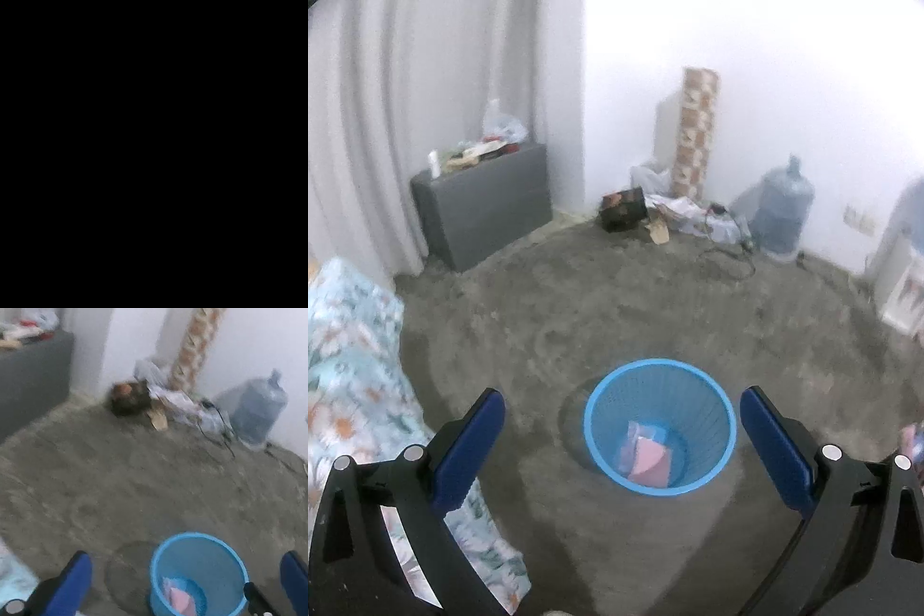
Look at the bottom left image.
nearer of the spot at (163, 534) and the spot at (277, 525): the spot at (163, 534)
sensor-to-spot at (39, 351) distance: 38.1 inches
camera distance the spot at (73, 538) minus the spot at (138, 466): -12.5 inches
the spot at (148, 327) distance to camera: 56.4 inches
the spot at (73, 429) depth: 47.1 inches
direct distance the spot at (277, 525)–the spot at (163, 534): 21.3 inches
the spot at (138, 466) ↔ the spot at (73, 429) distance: 15.0 inches
